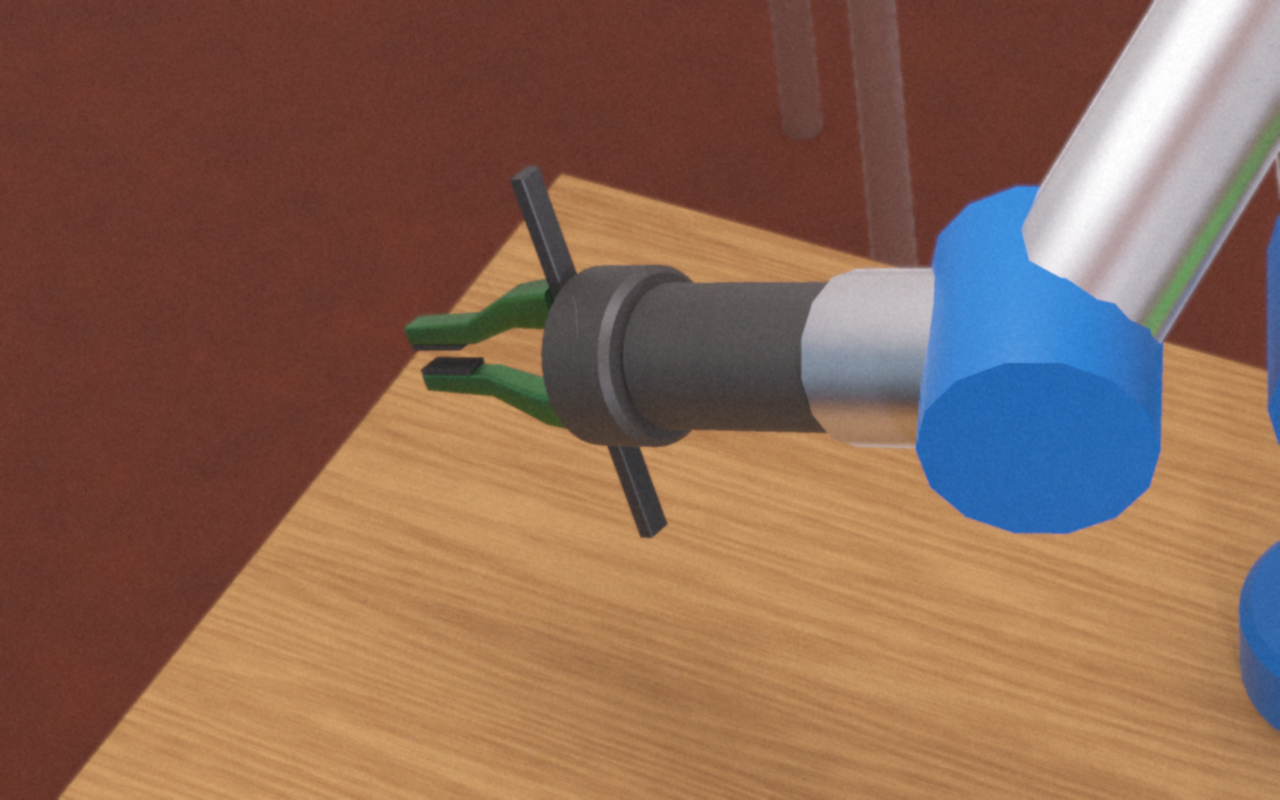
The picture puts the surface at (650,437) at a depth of 1.4 m.
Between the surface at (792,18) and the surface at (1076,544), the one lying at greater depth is the surface at (792,18).
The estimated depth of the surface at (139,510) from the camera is 2.9 m.
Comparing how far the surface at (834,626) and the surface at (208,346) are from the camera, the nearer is the surface at (834,626).
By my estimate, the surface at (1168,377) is 1.6 m from the camera.
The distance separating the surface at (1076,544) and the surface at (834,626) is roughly 0.1 m.
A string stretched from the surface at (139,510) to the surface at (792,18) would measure 0.6 m.
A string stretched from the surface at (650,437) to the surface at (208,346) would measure 1.7 m.
